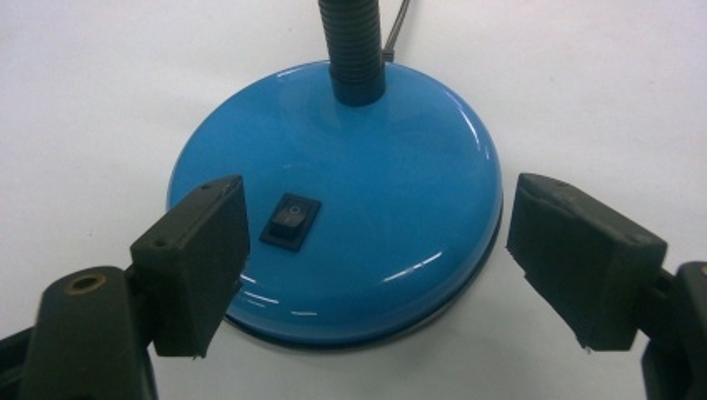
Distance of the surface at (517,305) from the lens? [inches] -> I'd estimate 4.9 in.
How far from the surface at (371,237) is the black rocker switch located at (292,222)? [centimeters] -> About 2.7 cm, straight-line.
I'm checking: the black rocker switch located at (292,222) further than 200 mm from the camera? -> no
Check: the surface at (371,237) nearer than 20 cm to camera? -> yes
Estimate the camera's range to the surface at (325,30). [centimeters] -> The depth is 13.7 cm.
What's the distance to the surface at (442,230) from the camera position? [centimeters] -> I'd estimate 12.1 cm.
